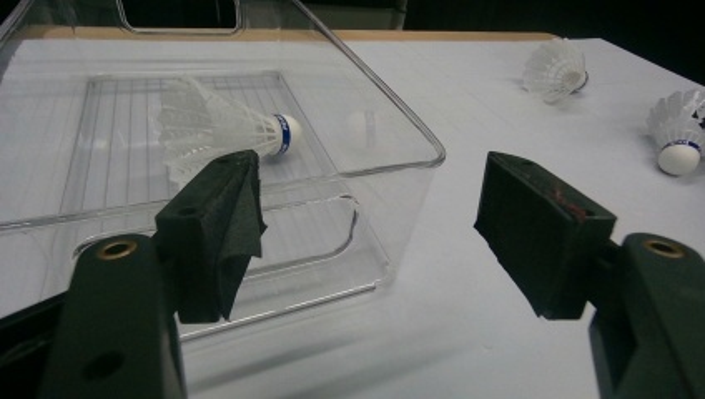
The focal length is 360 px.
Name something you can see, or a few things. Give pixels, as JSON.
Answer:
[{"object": "clear tray", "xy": [399, 125]}]

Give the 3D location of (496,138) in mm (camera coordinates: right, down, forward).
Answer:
(125, -53, 314)

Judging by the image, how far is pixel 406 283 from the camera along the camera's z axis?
0.606 feet

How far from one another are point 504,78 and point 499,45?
12.9cm

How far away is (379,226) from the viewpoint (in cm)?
14.5

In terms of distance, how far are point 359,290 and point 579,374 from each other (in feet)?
0.35

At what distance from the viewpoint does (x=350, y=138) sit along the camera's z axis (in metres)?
0.22

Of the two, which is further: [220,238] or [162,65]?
[162,65]

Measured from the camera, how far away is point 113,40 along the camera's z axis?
32.6 centimetres

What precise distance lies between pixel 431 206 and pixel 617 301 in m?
0.17

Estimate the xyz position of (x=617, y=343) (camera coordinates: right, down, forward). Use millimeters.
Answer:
(48, 26, 65)

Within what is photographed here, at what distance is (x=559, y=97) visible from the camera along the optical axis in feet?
1.28

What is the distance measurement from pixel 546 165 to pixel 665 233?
9.1 cm

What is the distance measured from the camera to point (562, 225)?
0.250ft

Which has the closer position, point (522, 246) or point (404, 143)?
point (522, 246)

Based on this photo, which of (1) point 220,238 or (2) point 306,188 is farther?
(2) point 306,188

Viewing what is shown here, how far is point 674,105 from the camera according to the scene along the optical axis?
0.32 metres

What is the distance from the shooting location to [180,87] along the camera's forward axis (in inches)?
7.24
